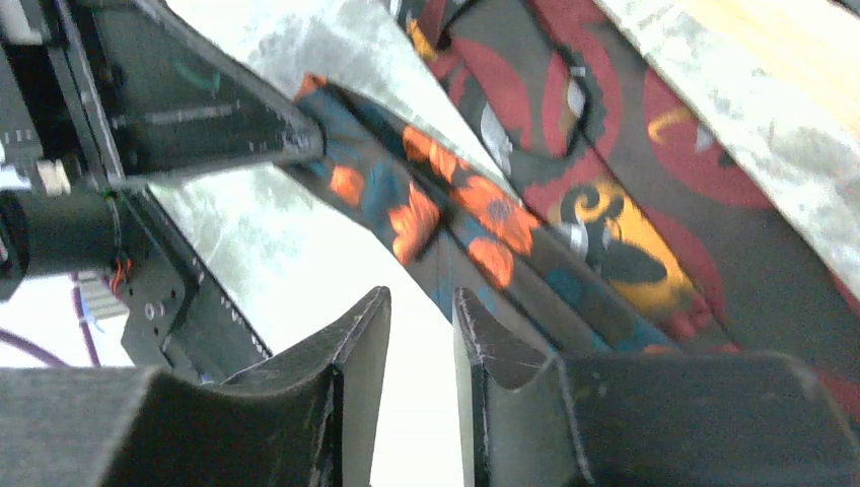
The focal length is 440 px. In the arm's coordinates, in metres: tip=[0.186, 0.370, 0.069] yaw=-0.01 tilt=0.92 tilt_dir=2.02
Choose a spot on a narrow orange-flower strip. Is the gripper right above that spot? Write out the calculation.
Narrow orange-flower strip: at (413, 217)
Where the gripper would land: (484, 276)
Offset right in the picture ≈ -0.028 m
Offset up in the picture ≈ 0.026 m
Picture right, in the arm's axes = (cos(yaw), sin(yaw)) = (cos(-0.01), sin(-0.01)) = (1.000, -0.010)
Picture up, in the arm's axes = (-sin(yaw), cos(yaw)) = (0.010, 1.000)
Move = offset right × picture right + offset up × picture up = -0.028 × (1.000, -0.010) + 0.026 × (0.010, 1.000) = (-0.028, 0.026) m
Goal = tip + move = (0.186, 0.370) + (-0.028, 0.026) = (0.158, 0.396) m
Distance to move = √((-0.028)² + 0.026²) = 0.038 m
Lined up (within 0.02 m)? 0.038 ≥ 0.02, so no
